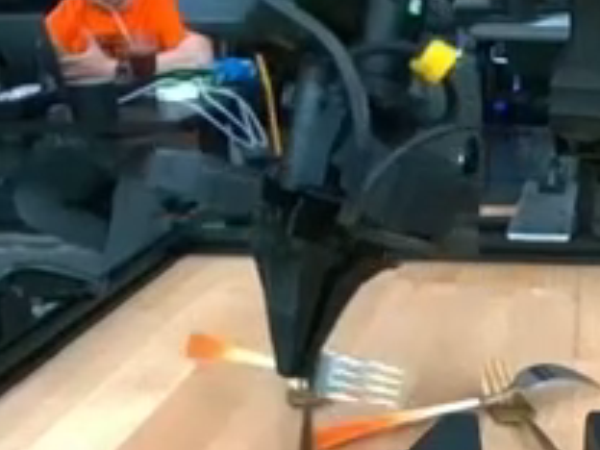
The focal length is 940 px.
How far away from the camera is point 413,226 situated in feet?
1.446

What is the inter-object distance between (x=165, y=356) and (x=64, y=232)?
2.691 meters

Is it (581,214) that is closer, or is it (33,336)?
(33,336)

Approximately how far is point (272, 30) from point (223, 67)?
2278 mm

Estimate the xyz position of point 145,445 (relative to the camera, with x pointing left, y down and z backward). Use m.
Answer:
(0.080, 0.117, -0.504)

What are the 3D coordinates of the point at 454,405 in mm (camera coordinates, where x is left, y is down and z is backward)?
(-85, 99, -503)

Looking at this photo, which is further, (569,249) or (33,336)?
(569,249)

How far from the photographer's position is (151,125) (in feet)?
8.156

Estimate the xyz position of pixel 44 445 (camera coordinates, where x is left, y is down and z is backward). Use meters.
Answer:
(0.134, 0.118, -0.515)

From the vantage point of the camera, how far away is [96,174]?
314.7 centimetres

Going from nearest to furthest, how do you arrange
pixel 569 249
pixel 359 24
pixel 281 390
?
pixel 359 24
pixel 281 390
pixel 569 249

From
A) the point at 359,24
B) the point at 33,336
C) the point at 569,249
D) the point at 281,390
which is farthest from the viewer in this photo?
the point at 569,249

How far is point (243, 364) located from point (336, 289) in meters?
0.142

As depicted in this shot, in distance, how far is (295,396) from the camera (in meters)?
0.540

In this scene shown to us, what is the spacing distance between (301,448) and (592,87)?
0.363 meters

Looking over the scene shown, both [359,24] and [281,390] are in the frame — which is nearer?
[359,24]

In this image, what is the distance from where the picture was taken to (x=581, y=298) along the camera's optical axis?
0.654m

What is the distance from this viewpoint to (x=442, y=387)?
540 millimetres

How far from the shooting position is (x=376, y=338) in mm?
616

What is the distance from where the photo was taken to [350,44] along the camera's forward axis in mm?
452

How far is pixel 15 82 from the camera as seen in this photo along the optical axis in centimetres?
264.9

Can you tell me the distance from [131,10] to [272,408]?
7.364ft

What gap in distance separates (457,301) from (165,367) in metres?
0.211
